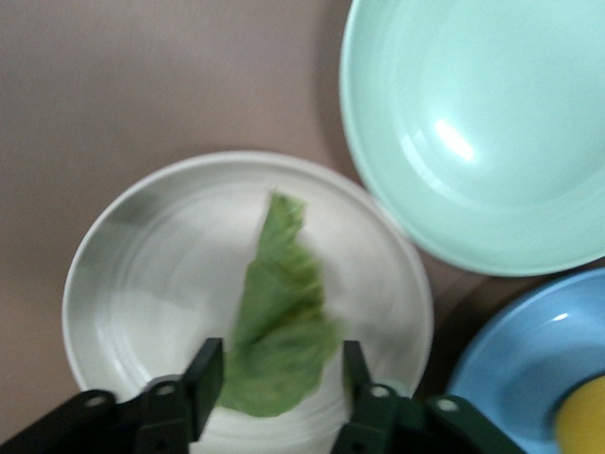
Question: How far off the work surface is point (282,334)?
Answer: Its height is 0.020 m.

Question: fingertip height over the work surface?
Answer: The drop is 0.055 m.

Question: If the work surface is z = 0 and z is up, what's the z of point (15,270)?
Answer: Its height is 0.000 m.

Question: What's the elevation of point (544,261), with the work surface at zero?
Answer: It's 0.018 m up.

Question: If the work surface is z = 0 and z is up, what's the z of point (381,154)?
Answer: It's 0.016 m up.

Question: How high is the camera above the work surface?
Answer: The camera is at 0.199 m.

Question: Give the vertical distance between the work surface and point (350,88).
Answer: It's 0.020 m up.

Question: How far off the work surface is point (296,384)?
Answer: Its height is 0.024 m.

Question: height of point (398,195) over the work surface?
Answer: Its height is 0.015 m.

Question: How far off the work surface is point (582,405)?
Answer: It's 0.022 m up.

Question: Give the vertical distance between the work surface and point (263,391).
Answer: It's 0.026 m up.

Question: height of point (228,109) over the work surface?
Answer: It's 0.000 m up.

